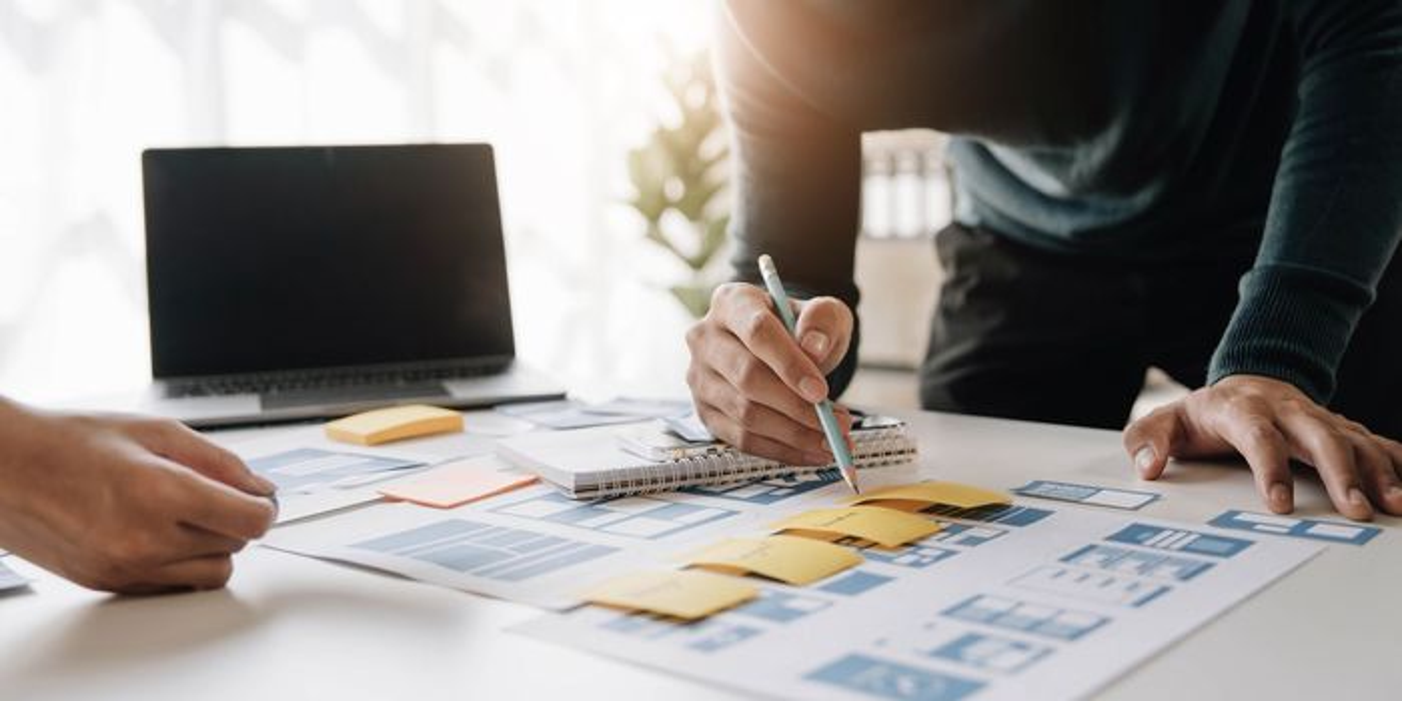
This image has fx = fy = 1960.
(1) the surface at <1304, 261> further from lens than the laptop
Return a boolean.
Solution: False
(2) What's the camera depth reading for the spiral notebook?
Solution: About 1.14 meters
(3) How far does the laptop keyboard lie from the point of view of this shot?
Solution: About 1.55 meters
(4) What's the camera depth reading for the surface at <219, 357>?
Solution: About 1.56 meters
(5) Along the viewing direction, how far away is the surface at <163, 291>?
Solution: About 1.55 meters
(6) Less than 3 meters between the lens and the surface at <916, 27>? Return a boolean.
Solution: True
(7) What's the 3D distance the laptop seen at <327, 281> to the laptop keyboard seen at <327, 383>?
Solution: About 0.09 meters
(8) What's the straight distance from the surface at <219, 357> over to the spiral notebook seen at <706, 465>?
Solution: About 0.57 meters
